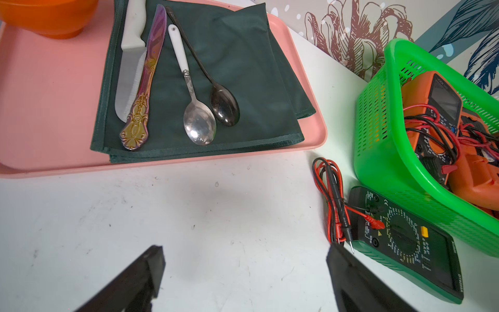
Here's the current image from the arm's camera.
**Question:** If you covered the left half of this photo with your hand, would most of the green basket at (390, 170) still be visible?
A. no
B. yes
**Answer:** B. yes

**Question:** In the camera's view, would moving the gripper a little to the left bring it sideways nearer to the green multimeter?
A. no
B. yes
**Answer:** A. no

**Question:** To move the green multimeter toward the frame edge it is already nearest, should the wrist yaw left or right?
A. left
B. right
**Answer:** A. left

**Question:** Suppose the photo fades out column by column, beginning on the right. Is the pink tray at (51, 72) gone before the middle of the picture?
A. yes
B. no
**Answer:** B. no

